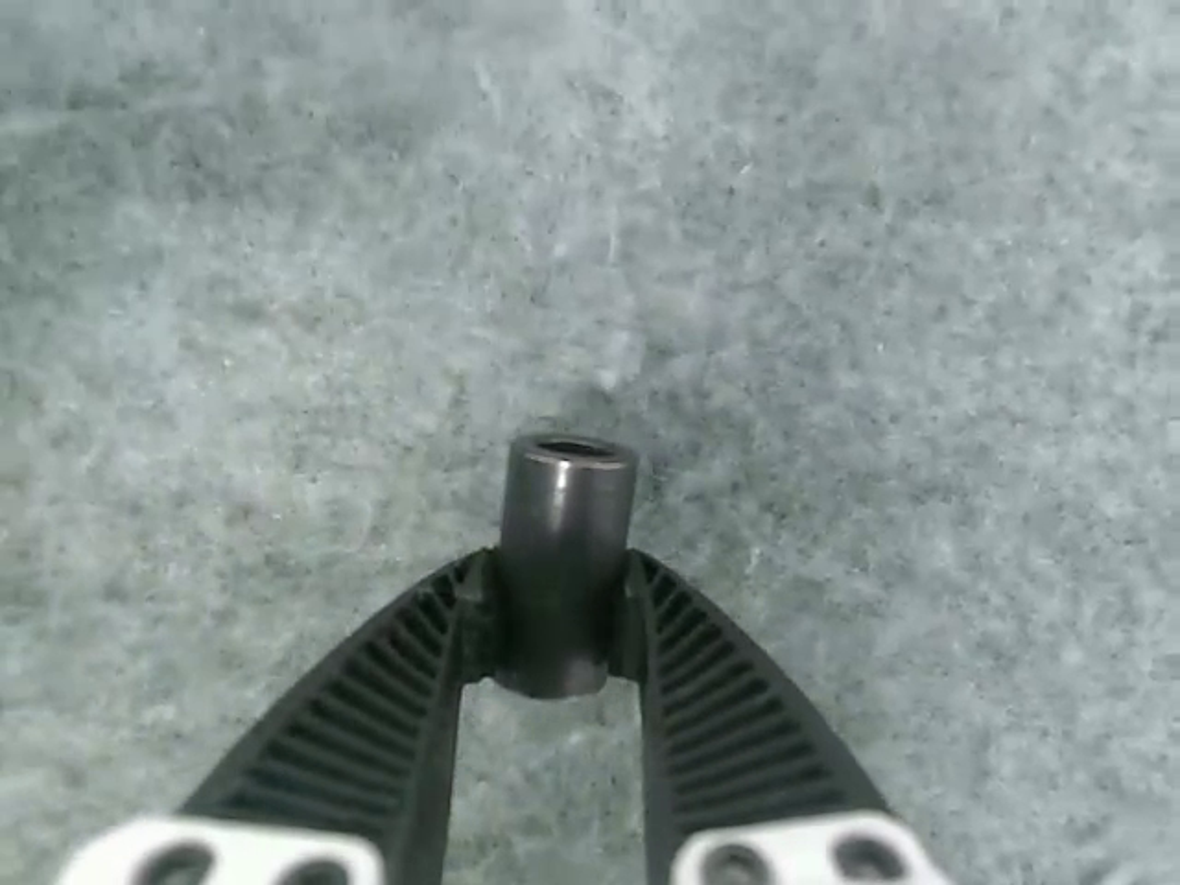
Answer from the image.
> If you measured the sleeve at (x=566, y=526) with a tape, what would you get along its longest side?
About 4.0 centimeters.
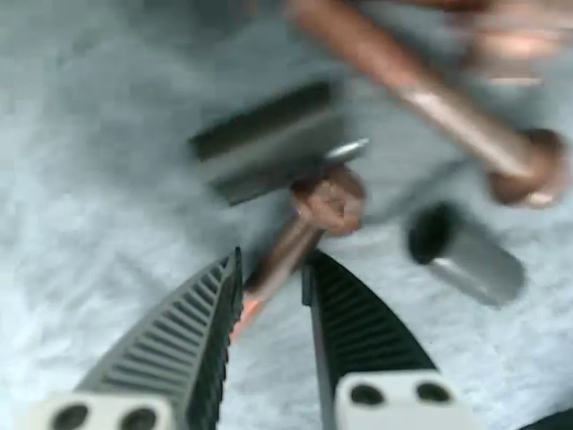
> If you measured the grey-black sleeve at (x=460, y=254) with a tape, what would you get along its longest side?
About 4.3 centimeters.
